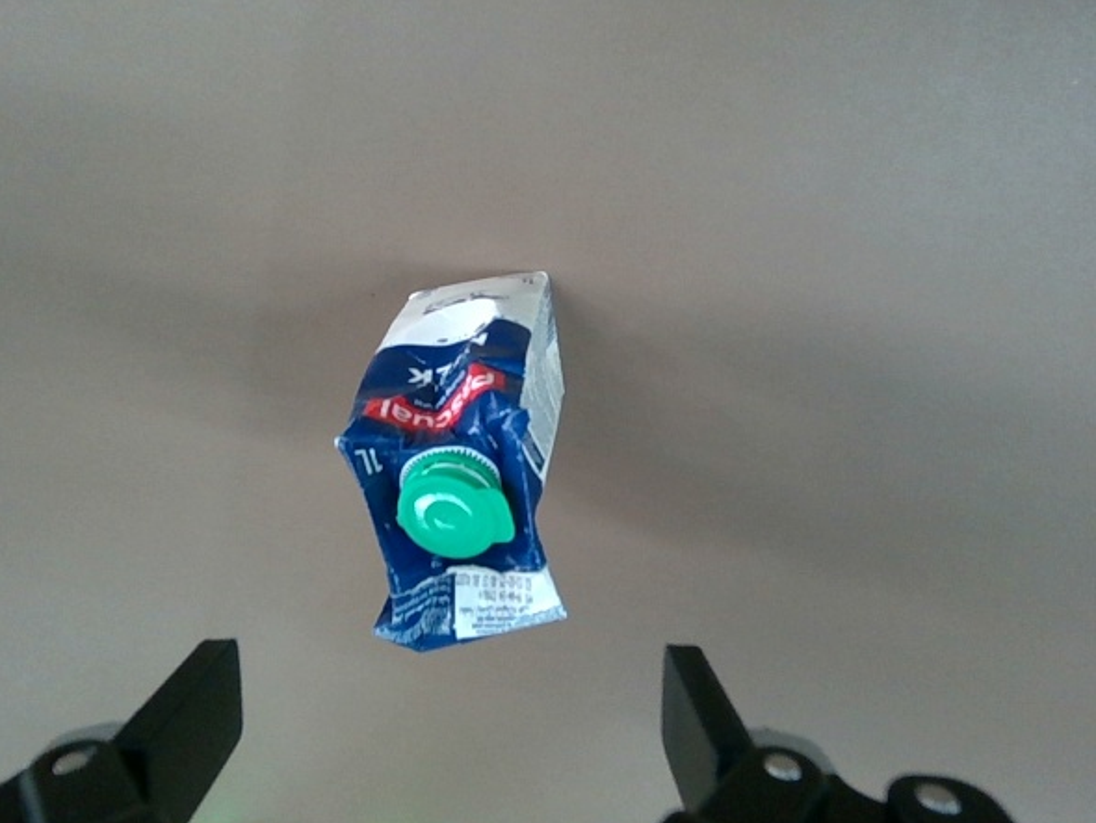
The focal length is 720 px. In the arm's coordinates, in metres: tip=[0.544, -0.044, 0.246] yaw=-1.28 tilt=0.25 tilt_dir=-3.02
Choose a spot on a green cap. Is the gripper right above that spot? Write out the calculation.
Green cap: pixel (454, 509)
Spot straight below the gripper: (474, 543)
Offset right in the image ≈ -0.006 m
Offset up in the image ≈ 0.011 m
Image right, in the arm's axes = (cos(yaw), sin(yaw)) = (cos(-1.28), sin(-1.28)) = (0.287, -0.958)
Image up, in the arm's axes = (-sin(yaw), cos(yaw)) = (0.958, 0.287)
Move = offset right × image right + offset up × image up = -0.006 × (0.287, -0.958) + 0.011 × (0.958, 0.287) = (0.009, 0.009) m
Target = tip + move = (0.544, -0.044) + (0.009, 0.009) = (0.553, -0.035) m
Distance to move = √(0.009² + 0.009²) = 0.013 m
Lined up (within 0.02 m)? 0.013 < 0.02, so yes
